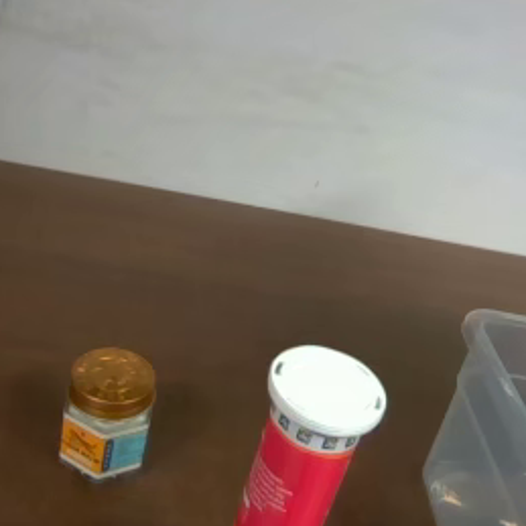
Pick the larger one by real-world size: the white cap at (323, 388) or the small gold-lidded jar. Answer in JSON.
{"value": "small gold-lidded jar"}
Does moving the white cap at (323, 388) to where the small gold-lidded jar is mean moving it farther from the camera or closer to the camera? Answer in JSON.
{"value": "farther"}
Which horizontal direction does the small gold-lidded jar take toward the white cap at (323, 388) in this image, right or left? Answer in JSON.
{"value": "right"}
